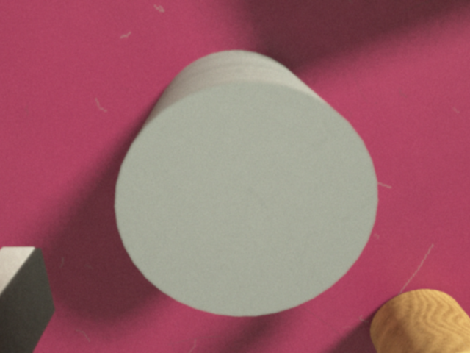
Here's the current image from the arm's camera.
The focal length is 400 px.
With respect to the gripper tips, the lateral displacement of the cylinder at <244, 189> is 0.006 metres to the left.
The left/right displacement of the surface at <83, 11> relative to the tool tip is 0.051 metres to the left.
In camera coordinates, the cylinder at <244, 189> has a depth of 0.077 metres.
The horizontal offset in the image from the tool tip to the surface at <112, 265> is 0.052 metres to the left.
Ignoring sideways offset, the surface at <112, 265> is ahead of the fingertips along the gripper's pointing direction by 0.045 metres.
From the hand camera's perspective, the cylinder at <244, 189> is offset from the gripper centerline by 0.028 metres up.
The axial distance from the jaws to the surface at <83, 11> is 0.047 metres.
